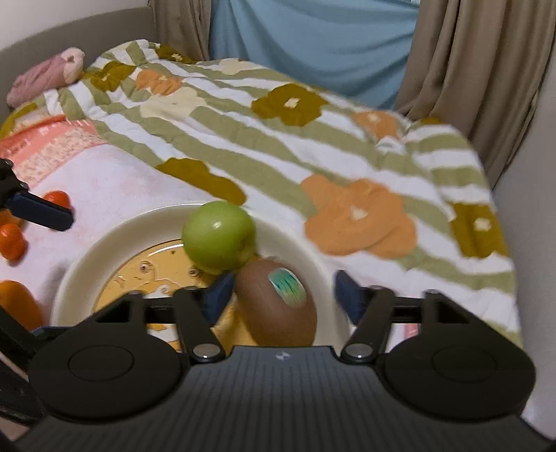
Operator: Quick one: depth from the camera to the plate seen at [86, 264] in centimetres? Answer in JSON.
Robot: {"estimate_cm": 15.1}
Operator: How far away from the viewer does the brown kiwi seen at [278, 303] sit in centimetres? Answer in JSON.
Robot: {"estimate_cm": 12.7}
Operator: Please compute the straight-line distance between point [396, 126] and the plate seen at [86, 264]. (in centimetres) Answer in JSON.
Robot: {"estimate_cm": 103.2}
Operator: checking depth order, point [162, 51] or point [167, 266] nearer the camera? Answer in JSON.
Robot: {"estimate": "point [167, 266]"}
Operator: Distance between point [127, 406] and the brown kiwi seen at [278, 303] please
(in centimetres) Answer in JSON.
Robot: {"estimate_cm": 9.9}
